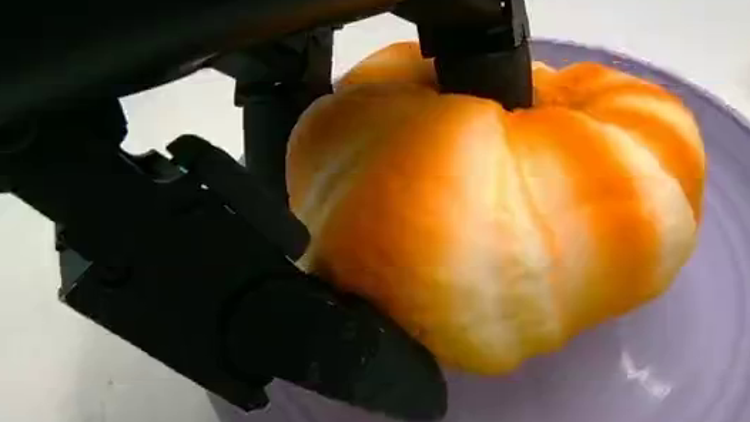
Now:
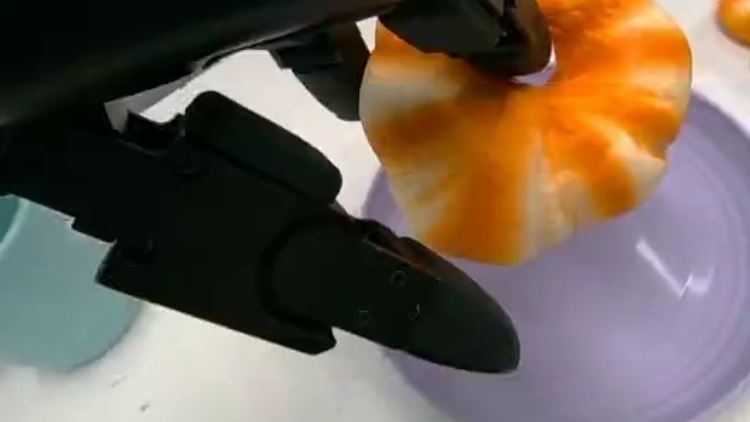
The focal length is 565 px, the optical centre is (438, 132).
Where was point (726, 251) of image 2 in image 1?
[728, 330]
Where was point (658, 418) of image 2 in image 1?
out of view
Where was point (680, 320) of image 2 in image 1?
[634, 408]
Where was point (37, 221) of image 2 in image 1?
out of view
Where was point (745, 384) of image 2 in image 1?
out of view
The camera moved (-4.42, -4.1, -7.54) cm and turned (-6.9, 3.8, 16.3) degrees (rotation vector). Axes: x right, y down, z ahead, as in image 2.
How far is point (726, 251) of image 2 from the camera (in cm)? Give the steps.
Same point in image 1: (728, 330)
Lens distortion: small
Without the rotation = (728, 330) rotated by (6.9, -3.8, -16.3) degrees = (708, 174)
Shift in y = 174 − 251 = -77 px
Pixels from centre = 174 − 132 = 42 px
Depth = (focal length × move down − pixels from centre × move ahead) / shift = (565 × (-4.1) − 42 × (-7.54)) / (-77) = (-2316.5 − (-316.68)) / (-77) = -1999.82 / (-77) = 26.0 cm
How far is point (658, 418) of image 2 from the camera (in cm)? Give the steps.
Same point in image 1: out of view, so can't triangulate
Estimated depth ≈ 21.6 cm
